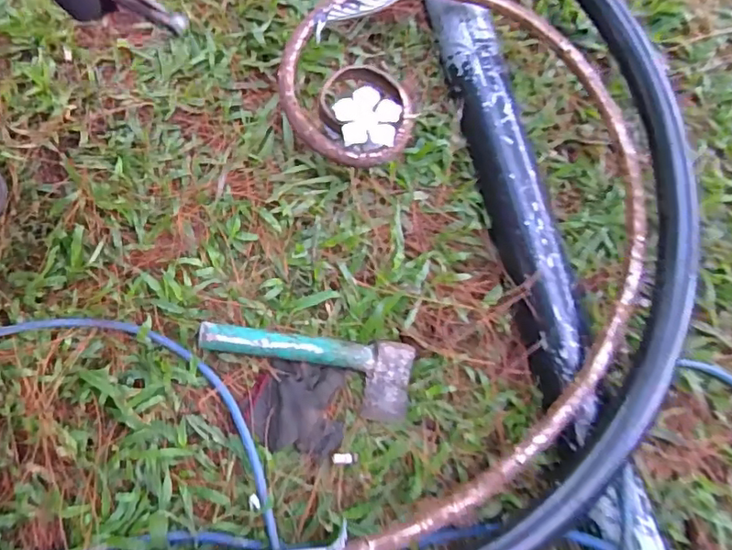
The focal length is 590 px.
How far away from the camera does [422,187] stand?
79.4 cm

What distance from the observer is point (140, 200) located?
2.342 ft

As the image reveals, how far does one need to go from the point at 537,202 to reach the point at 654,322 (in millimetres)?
185

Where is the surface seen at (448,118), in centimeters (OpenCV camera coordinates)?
(10.7, -21.1, 80.3)

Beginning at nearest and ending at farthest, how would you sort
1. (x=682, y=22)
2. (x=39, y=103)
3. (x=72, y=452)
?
(x=72, y=452)
(x=39, y=103)
(x=682, y=22)

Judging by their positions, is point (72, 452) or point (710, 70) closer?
point (72, 452)

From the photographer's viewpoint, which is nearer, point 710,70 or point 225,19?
point 225,19

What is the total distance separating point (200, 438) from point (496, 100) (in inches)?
22.01

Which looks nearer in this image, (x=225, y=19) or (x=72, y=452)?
(x=72, y=452)

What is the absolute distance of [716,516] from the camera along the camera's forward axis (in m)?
0.78

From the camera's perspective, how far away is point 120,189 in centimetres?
72.4

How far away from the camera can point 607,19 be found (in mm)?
808

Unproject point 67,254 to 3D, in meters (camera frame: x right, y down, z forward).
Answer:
(-0.371, -0.024, 0.693)

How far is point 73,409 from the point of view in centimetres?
67.3

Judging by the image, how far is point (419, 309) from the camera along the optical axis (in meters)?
0.75

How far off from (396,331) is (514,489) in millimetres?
217

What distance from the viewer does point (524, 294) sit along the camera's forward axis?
2.451ft

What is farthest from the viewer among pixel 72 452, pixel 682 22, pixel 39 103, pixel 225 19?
pixel 682 22

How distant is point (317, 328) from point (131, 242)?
25.9 centimetres

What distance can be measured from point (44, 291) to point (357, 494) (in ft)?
1.47

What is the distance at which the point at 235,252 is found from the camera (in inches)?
29.23

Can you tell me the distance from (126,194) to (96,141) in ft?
0.30

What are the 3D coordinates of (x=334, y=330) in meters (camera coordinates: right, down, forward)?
(-0.042, 0.067, 0.746)
